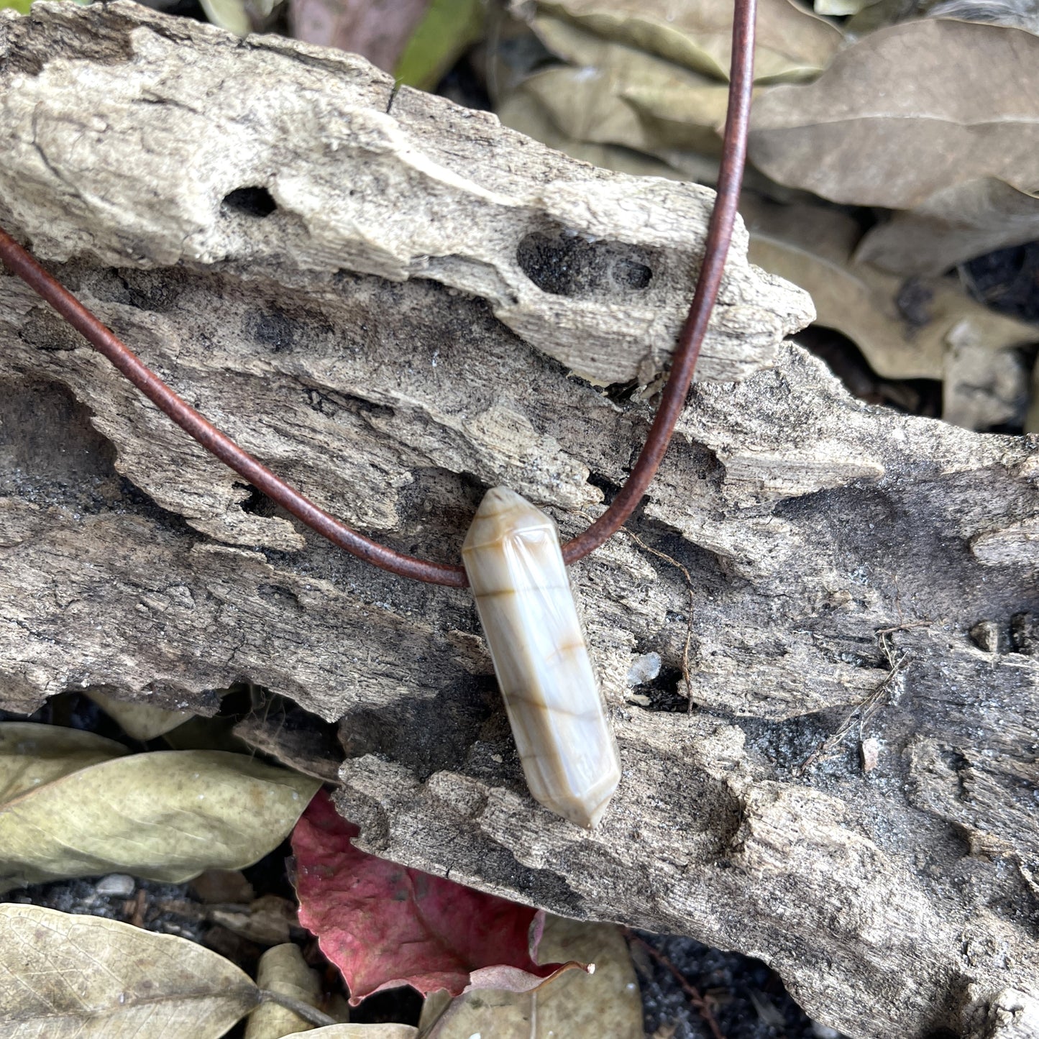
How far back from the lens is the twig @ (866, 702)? About 14.9 cm.
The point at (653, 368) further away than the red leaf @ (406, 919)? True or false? False.
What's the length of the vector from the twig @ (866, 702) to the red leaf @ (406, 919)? About 5.9 cm.
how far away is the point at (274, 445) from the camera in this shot About 14.3 cm.
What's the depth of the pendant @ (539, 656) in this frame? About 14.3 cm.
